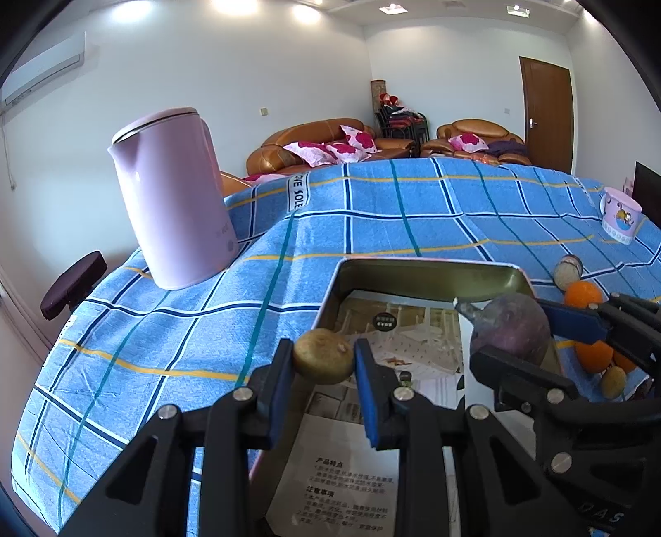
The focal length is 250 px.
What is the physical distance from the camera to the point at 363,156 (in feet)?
7.803

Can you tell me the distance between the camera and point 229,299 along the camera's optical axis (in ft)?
0.796

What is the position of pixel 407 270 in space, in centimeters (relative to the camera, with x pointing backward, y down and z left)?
(-18.9, -1.0, -6.6)

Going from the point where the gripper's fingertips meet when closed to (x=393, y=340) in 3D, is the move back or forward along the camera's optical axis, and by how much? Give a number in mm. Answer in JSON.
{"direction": "forward", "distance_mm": 51}

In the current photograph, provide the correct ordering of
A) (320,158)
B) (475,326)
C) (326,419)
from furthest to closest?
1. (320,158)
2. (326,419)
3. (475,326)

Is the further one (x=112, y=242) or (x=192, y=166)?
(x=112, y=242)

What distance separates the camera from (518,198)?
316 millimetres

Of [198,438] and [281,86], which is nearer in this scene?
[198,438]

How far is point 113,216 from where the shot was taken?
4.617 feet

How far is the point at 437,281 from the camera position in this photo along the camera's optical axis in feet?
0.614

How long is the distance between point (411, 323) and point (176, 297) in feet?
0.852

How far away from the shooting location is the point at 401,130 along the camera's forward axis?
317.3 cm

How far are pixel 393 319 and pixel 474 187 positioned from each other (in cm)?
29.6

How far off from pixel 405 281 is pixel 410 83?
453.6 centimetres

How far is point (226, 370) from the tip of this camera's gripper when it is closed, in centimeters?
9.3

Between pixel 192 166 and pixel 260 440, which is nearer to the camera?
pixel 260 440

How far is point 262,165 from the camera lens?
213.8 cm

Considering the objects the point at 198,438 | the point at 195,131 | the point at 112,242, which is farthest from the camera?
the point at 112,242

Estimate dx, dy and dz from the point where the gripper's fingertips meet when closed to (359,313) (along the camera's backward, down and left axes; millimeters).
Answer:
(-74, -10, -29)

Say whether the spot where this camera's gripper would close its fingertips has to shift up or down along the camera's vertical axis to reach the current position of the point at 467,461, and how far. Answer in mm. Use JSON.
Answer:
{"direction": "down", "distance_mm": 17}

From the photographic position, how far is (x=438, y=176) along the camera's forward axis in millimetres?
352

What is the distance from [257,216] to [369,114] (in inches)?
165.48

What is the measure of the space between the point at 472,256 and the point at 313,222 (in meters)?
0.201

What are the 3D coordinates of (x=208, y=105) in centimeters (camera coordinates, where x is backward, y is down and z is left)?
(-171.4, -162.4, 105.7)

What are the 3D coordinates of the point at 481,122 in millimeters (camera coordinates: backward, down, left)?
(-2576, -2322, -2300)

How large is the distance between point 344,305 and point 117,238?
83.15 inches

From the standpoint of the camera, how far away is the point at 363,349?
0.106m
